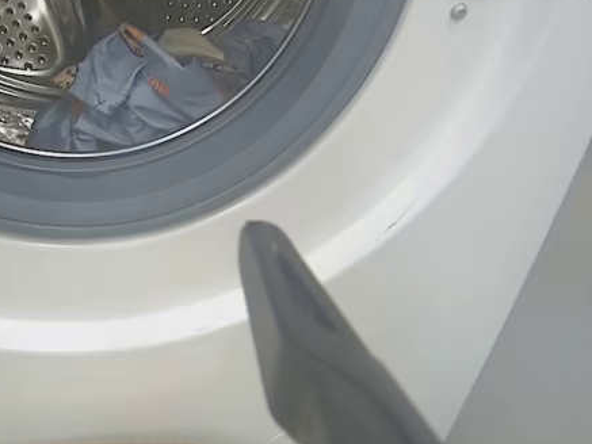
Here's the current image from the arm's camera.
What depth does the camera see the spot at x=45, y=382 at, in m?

0.416 m

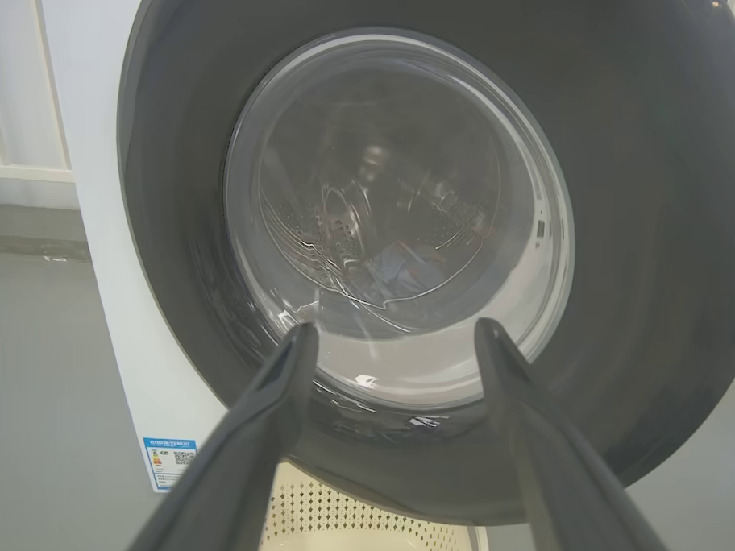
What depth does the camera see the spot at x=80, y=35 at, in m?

0.317 m

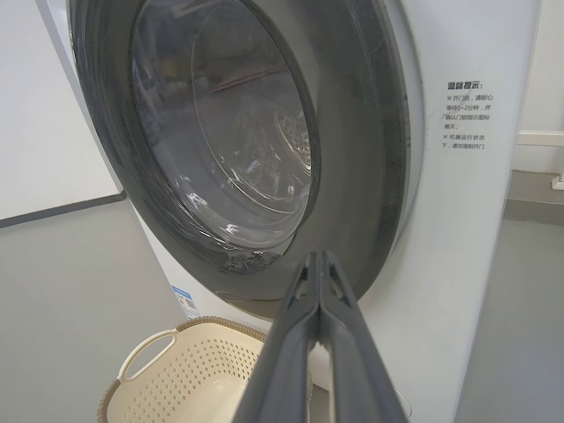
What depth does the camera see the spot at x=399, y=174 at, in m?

0.190 m

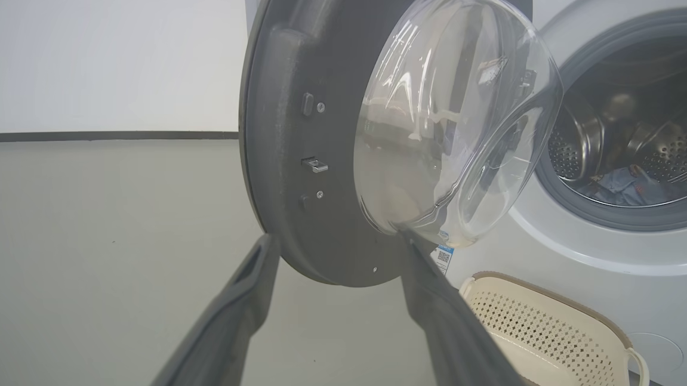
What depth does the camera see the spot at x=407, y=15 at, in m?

0.240 m

